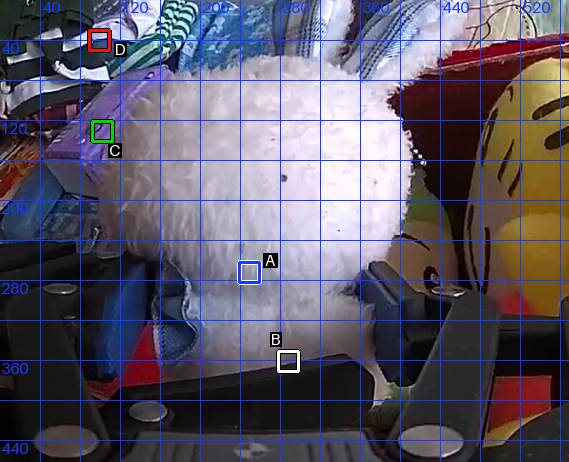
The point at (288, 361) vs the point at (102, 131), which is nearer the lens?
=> The point at (288, 361).
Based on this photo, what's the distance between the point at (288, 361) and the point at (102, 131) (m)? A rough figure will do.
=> About 0.54 metres.
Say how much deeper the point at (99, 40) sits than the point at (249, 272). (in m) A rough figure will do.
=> About 0.59 metres.
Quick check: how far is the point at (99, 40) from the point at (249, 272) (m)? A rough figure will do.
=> About 0.67 metres.
